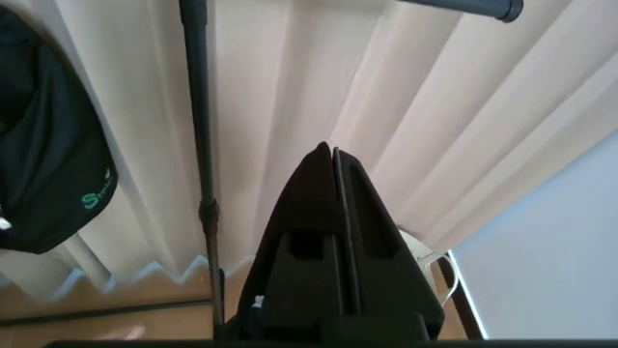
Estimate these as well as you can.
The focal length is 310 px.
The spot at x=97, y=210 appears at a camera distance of 66.0 centimeters.
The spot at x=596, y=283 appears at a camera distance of 84.8 centimeters.
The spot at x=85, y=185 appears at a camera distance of 58.6 centimeters.
